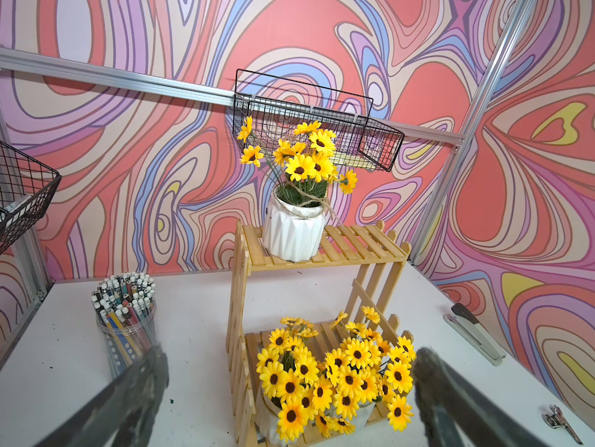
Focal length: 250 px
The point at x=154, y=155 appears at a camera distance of 56.9 centimetres.
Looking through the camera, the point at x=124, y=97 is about 49.9 centimetres away.
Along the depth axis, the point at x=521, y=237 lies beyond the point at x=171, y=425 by 33.4 centimetres.
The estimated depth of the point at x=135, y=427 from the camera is 8.0 centimetres.
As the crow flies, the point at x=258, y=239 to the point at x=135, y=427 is 32.1 centimetres.
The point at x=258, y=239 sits 39.8 centimetres from the camera.
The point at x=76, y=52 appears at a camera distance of 43.9 centimetres.
